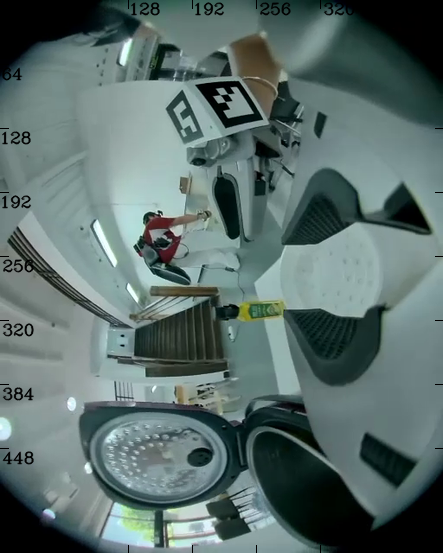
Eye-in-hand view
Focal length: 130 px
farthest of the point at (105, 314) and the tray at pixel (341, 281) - The point at (105, 314)
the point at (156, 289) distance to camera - 2.24 m
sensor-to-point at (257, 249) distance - 1.34 m
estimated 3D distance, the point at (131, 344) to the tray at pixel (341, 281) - 6.70 m
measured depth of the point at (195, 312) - 2.79 m
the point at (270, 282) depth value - 0.42 m
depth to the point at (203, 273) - 3.80 m
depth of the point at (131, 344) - 4.64 m
